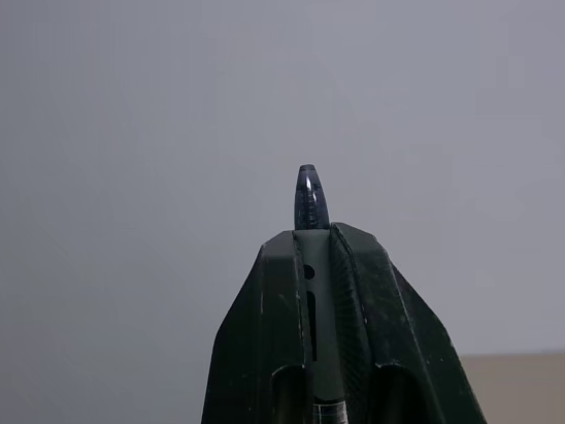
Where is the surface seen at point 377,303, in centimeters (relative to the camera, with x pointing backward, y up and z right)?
(-6.6, -1.5, 1.5)

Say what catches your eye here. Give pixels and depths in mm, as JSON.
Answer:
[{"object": "dark grey marker", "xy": [307, 197], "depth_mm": 107}]

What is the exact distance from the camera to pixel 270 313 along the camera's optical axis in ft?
0.227

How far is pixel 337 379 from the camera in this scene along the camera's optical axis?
85mm

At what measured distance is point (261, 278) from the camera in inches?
2.99

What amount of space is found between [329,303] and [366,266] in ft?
0.055

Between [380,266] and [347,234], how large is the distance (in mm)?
15

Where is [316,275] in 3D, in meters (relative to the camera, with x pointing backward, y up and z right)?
(-0.089, -0.014, 0.007)

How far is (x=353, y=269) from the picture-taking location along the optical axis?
7.3cm

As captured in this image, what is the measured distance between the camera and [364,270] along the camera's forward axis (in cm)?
7.2

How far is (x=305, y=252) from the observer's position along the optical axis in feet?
0.305

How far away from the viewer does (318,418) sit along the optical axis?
8.6 cm

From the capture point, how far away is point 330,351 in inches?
3.31
